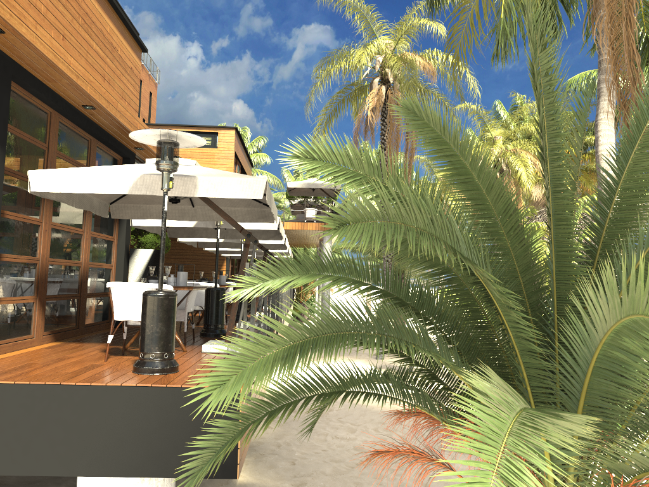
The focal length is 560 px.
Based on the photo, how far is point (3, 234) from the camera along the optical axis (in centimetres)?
583

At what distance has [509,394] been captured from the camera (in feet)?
9.33

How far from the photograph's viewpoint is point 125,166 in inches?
247

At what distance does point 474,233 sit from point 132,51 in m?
7.36

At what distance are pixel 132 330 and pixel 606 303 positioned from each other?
7653 mm

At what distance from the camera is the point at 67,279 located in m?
7.46

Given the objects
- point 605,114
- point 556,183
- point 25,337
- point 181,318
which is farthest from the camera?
point 605,114

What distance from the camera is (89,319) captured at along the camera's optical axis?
8293 mm

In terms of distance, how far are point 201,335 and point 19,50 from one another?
4.46m

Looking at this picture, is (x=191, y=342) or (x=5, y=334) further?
(x=191, y=342)

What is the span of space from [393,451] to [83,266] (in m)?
5.47

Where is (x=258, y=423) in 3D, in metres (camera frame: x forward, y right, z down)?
(3.66, -0.43, 1.24)

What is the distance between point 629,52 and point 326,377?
13.8 feet

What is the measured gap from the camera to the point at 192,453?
382 centimetres

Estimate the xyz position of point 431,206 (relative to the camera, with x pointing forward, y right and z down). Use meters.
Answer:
(3.22, 0.61, -0.15)

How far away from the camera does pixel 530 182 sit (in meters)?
19.1

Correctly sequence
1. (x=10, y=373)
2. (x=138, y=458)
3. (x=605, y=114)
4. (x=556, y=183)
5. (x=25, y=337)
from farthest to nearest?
(x=605, y=114)
(x=25, y=337)
(x=10, y=373)
(x=138, y=458)
(x=556, y=183)

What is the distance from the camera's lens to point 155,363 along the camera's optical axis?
4.90 metres

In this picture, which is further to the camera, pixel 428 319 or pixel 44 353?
pixel 44 353

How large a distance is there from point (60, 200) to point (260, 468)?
4.44m

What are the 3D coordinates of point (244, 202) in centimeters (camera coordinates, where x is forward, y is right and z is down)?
(789, -113, -42)

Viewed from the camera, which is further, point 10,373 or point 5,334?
point 5,334

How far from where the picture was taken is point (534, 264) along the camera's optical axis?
15.3 ft
